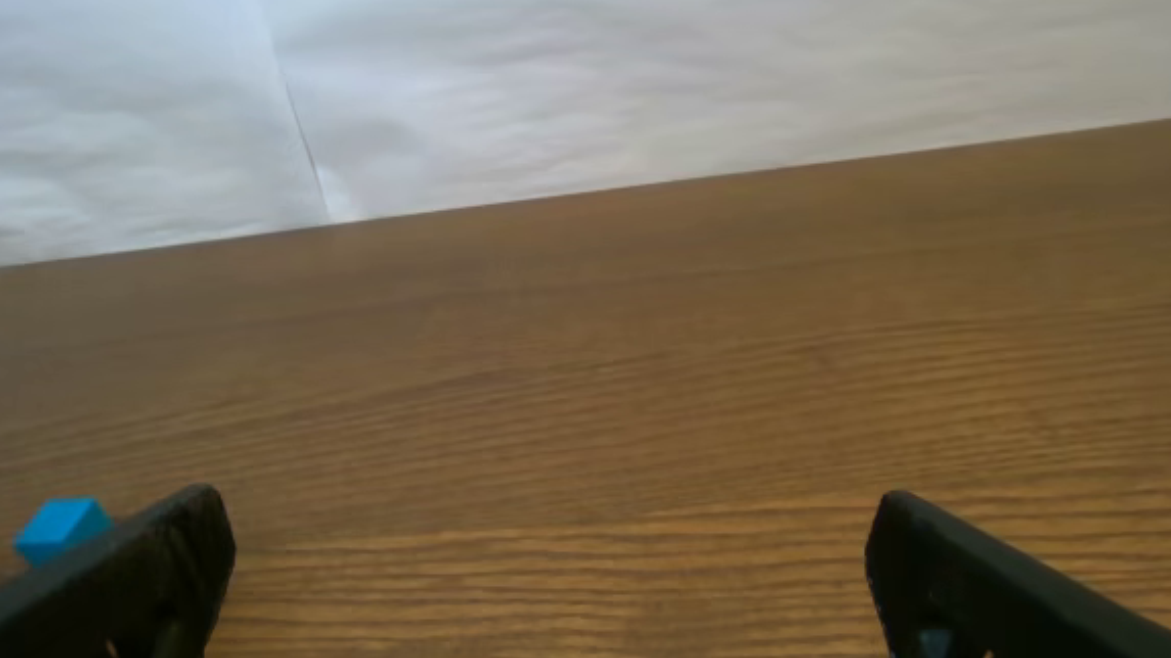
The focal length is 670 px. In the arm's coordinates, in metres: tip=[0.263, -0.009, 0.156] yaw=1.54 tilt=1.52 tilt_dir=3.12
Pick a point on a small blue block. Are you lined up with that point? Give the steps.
Small blue block: at (68, 522)
Spot straight below the gripper: below the picture
Error right in the picture ~ -0.255 m
Error up in the picture ~ 0.148 m
Picture right, in the arm's axes = (cos(yaw), sin(yaw)) = (cos(1.54), sin(1.54)) = (0.031, 1.000)
Picture up, in the arm's axes = (-sin(yaw), cos(yaw)) = (-1.000, 0.031)
Move = error right * picture right + error up * picture up = -0.255 * (0.031, 1.000) + 0.148 * (-1.000, 0.031) = (-0.156, -0.250) m
Goal = tip + move = (0.263, -0.009) + (-0.156, -0.250) = (0.107, -0.259) m
Length of the move = sqrt((-0.156)**2 + (-0.250)**2) = 0.295 m
Lined up (within 0.02 m)? 0.295 >= 0.02, so no
